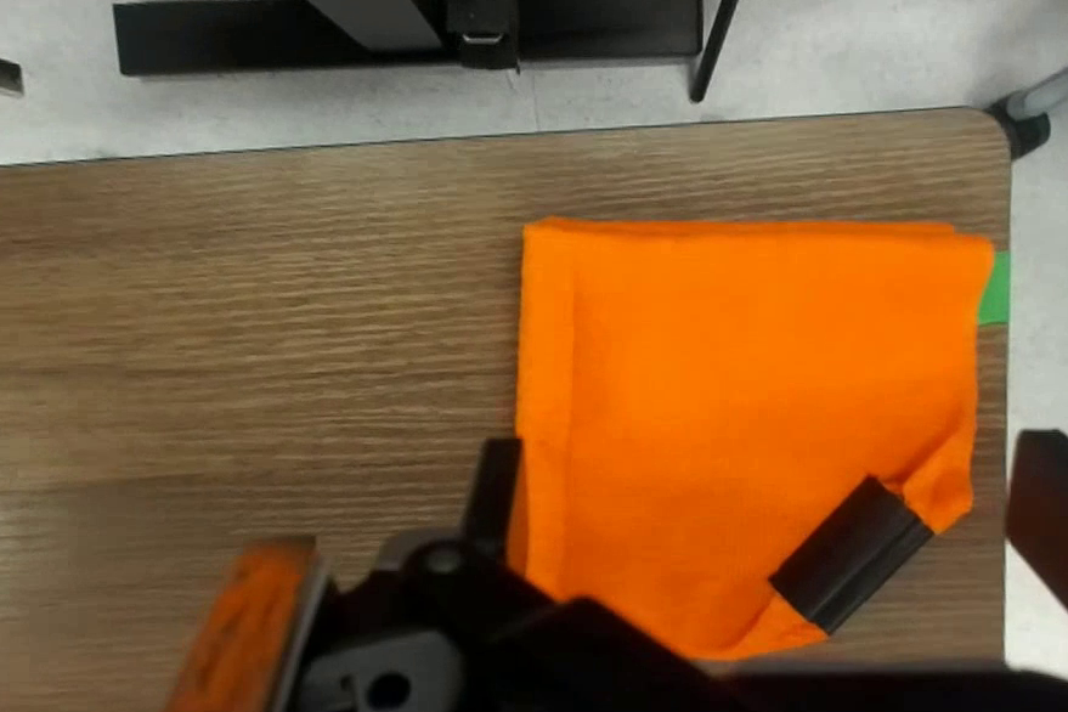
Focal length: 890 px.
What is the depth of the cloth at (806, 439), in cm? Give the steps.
Physical span ≈ 15.7 cm
Endpoints: (517, 425), (970, 448)
Apparent span = √((970 - 517)² + (448 - 425)²) = 454 px
Distance from the camera = focal length × physical span / apparent span = 890 × 15.7 / 454 = 30.8 cm
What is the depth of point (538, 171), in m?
0.298
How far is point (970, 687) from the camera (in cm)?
9.4
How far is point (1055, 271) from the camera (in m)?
1.018
